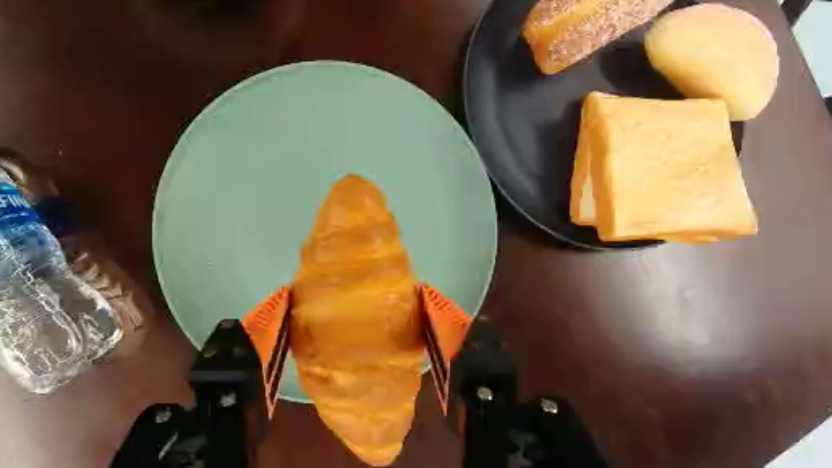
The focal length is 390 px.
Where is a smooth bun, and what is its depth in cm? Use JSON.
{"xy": [717, 55], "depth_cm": 29.0}
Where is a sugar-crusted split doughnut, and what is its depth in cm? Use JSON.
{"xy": [604, 4], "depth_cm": 27.6}
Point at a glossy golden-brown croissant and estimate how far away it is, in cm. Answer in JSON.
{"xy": [356, 321], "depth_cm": 16.6}
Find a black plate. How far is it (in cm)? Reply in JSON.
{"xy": [491, 141], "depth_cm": 31.6}
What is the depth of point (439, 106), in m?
0.301
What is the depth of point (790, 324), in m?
0.340
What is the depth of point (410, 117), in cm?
30.5
